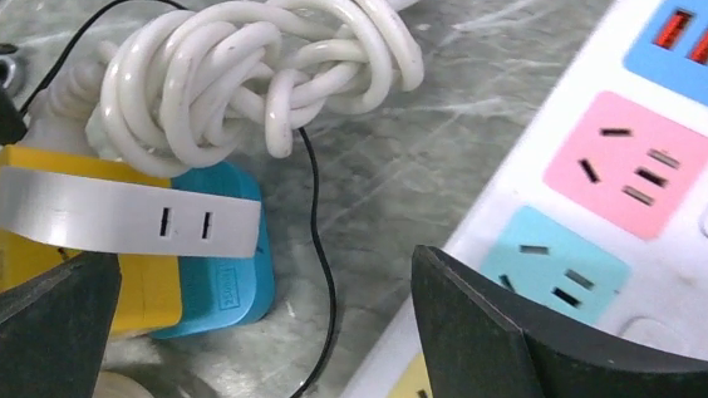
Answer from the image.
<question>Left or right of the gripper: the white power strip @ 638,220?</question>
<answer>right</answer>
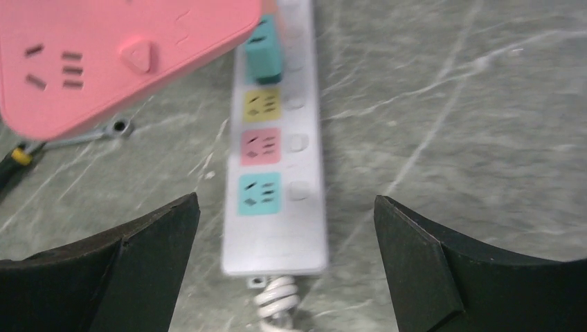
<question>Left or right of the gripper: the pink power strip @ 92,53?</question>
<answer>left</answer>
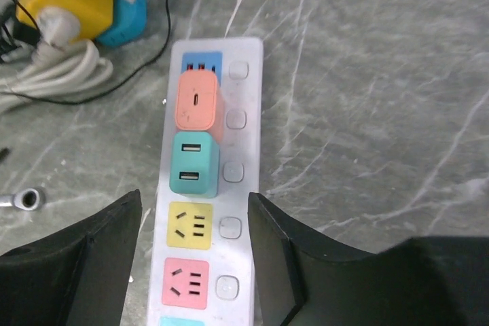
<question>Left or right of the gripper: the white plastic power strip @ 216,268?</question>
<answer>right</answer>
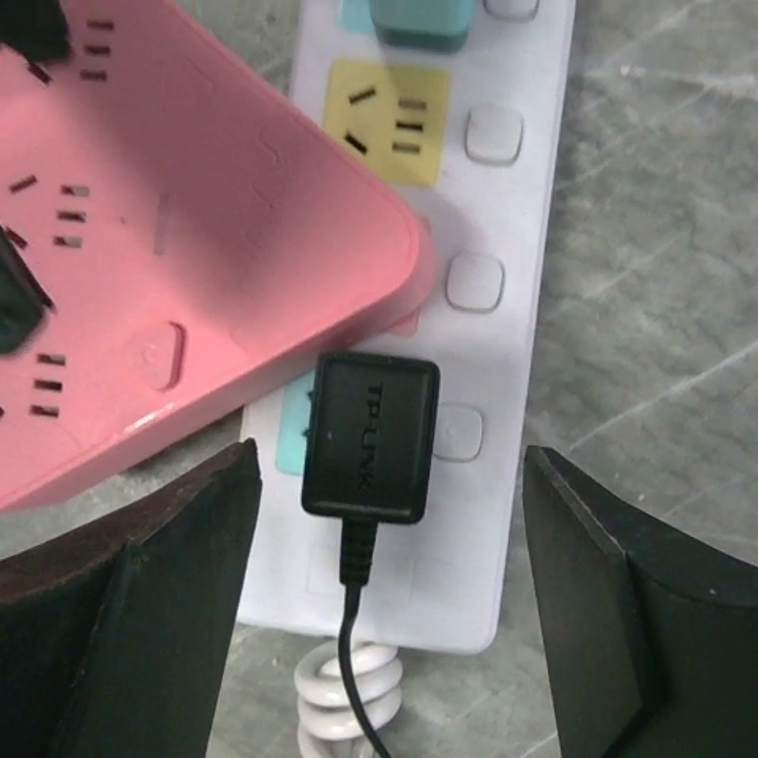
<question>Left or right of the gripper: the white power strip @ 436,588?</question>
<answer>right</answer>
